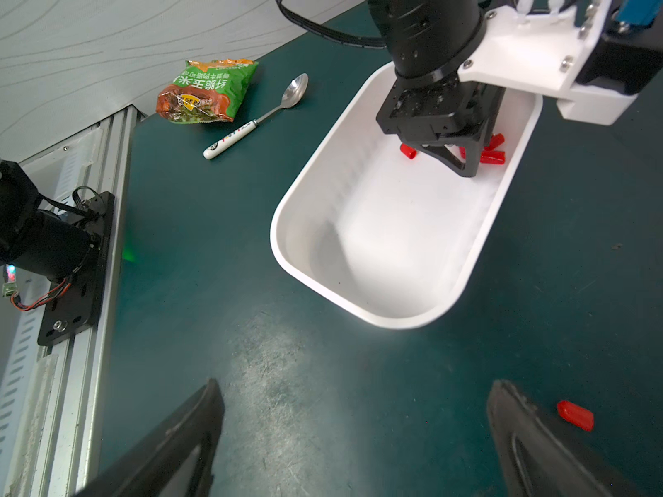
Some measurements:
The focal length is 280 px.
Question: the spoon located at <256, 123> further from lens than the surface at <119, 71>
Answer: no

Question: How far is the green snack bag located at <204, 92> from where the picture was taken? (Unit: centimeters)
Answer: 43.2 centimeters

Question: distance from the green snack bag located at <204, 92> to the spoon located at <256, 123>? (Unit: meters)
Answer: 0.090 meters

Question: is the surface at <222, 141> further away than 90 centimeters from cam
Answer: no

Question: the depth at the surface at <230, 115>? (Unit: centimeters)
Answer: 42.5 centimeters

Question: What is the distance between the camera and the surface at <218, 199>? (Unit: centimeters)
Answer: 38.5 centimeters

